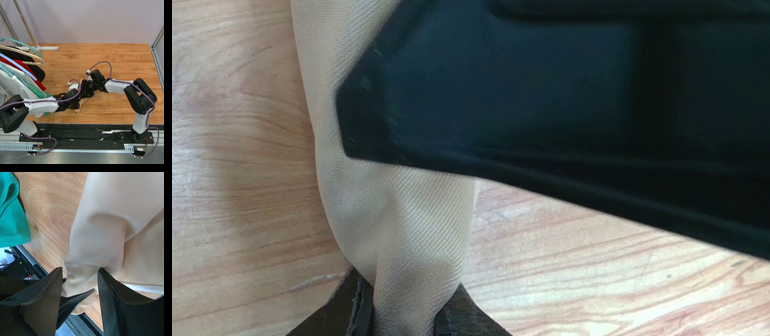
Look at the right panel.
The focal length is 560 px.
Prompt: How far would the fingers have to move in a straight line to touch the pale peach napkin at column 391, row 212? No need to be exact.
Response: Around 4 cm

